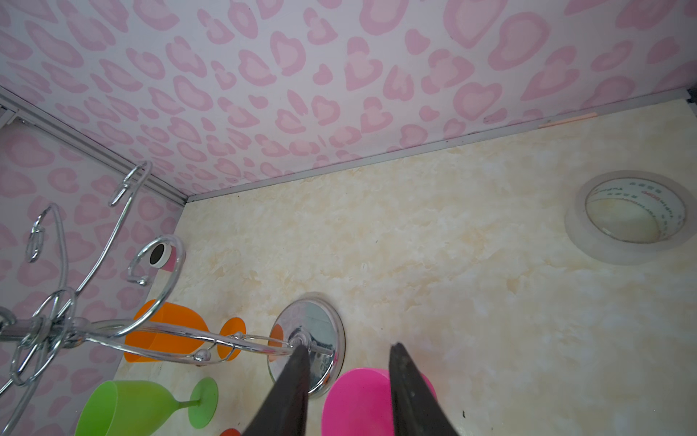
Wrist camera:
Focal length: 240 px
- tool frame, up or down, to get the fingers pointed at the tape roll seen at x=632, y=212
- Down.
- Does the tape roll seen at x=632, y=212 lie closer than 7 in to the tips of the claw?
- No.
